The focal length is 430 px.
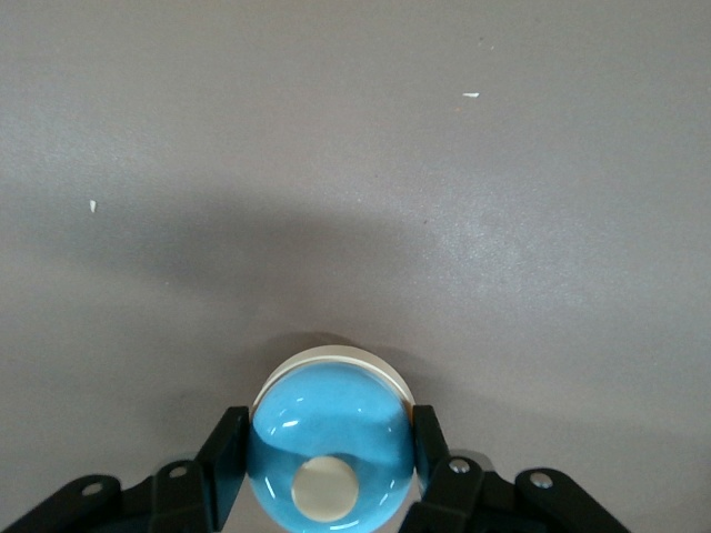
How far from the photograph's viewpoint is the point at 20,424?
18.8 centimetres

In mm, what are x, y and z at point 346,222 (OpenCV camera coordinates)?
(-5, -19, 181)

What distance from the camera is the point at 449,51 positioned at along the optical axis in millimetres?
176

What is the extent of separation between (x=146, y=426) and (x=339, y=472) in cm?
10.9

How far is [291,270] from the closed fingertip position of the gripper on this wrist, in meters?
0.064

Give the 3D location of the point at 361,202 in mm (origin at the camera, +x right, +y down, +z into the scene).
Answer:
(1, -28, 181)

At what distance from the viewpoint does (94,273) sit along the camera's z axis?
0.184 metres

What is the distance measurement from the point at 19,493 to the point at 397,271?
0.638ft

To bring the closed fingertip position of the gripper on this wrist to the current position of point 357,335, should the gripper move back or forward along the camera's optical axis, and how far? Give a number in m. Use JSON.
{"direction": "forward", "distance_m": 0.020}

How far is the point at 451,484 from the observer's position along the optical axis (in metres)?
0.105

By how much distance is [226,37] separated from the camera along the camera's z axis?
0.178 m

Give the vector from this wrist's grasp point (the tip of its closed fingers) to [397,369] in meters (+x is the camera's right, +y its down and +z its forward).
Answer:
(0.028, -0.017, 0.020)

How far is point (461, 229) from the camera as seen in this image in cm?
18.0

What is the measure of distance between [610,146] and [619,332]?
0.258ft

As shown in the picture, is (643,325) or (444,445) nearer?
(444,445)

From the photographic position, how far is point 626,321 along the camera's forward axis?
0.181 meters

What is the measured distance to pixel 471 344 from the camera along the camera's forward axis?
0.600 ft

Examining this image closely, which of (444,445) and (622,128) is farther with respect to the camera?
(622,128)

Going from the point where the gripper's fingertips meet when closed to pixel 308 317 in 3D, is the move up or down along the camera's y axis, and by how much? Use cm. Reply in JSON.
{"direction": "up", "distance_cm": 3.9}

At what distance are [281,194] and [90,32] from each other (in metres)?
0.105

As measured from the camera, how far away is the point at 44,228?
18.4 centimetres

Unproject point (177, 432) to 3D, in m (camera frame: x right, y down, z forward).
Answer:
(-0.079, 0.072, 0.188)

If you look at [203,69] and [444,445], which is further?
[203,69]

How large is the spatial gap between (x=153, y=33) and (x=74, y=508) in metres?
0.174

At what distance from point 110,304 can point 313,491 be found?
123 mm
